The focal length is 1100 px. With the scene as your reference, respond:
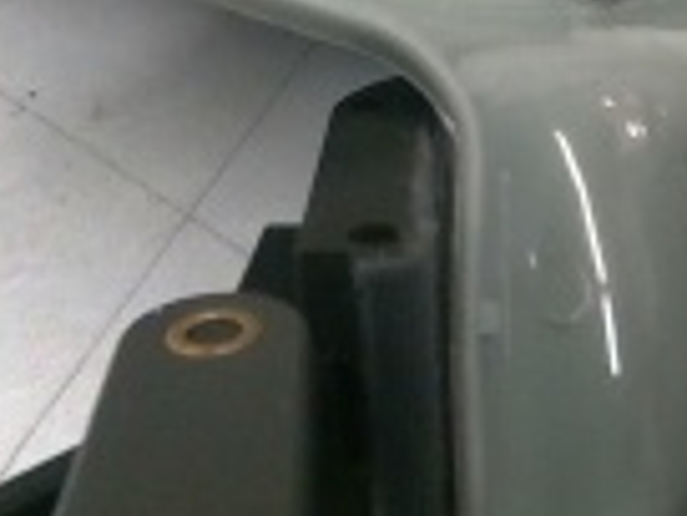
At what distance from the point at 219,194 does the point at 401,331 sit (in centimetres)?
5.2

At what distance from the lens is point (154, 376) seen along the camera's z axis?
2.94 inches

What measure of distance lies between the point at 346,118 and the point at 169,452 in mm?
45

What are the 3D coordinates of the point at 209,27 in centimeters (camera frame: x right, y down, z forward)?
(-1.5, -2.6, 12.9)

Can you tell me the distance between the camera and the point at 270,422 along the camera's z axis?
2.72 inches

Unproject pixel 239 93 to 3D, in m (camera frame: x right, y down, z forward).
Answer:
(-0.011, -0.019, 0.130)

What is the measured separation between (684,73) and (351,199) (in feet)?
0.116

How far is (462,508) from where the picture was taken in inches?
3.36

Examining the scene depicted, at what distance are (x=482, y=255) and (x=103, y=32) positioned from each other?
0.189ft

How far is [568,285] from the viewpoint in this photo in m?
0.091

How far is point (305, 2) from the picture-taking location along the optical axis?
0.099m

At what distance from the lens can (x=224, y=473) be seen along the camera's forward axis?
65 mm

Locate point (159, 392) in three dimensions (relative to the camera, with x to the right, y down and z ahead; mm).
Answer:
(-11, 9, 73)

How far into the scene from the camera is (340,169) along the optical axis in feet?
0.306

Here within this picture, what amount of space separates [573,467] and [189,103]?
66mm

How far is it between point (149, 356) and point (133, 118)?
56mm

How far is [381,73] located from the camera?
0.410ft

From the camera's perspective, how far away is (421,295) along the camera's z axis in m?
0.080
